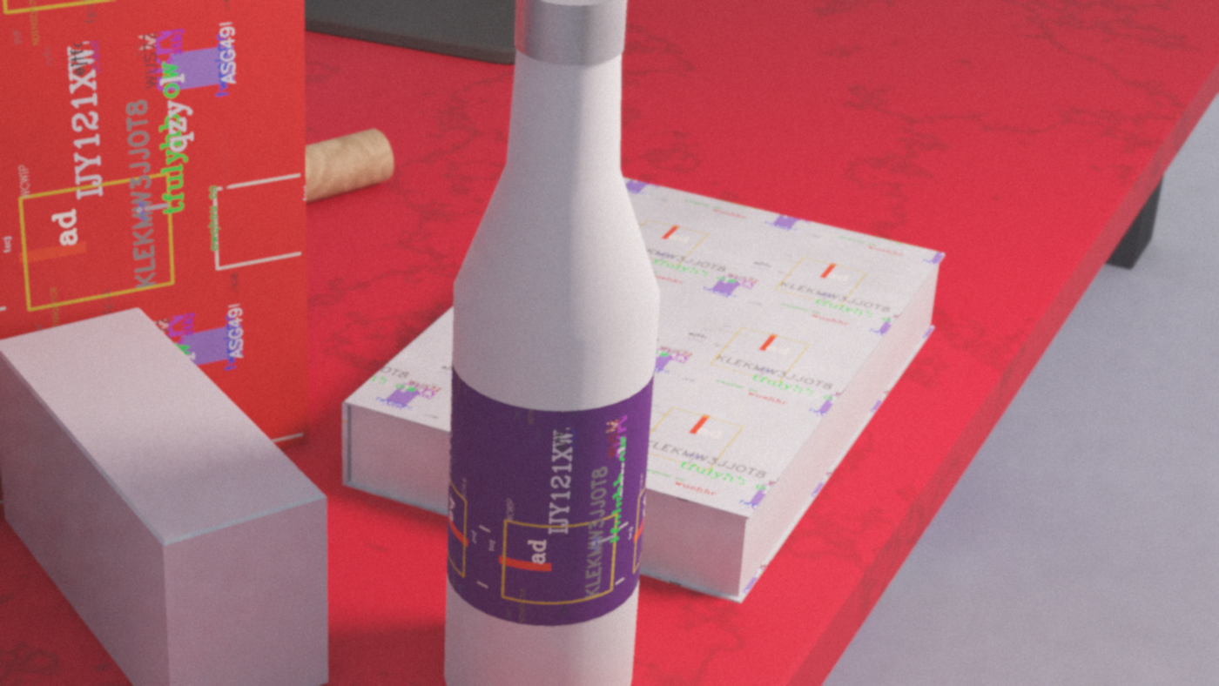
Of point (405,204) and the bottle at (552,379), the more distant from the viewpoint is point (405,204).
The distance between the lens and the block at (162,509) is 66.0 cm.
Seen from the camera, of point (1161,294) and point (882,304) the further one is point (1161,294).
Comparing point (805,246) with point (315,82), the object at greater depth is point (315,82).
